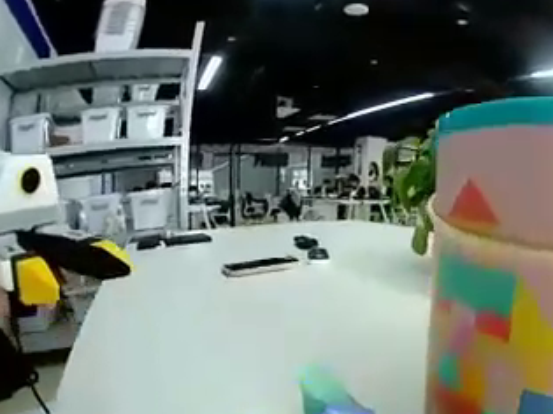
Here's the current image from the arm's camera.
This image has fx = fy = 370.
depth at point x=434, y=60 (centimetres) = 386
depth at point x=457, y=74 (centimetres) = 406
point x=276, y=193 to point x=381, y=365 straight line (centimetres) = 624
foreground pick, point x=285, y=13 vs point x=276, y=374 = point x=276, y=374
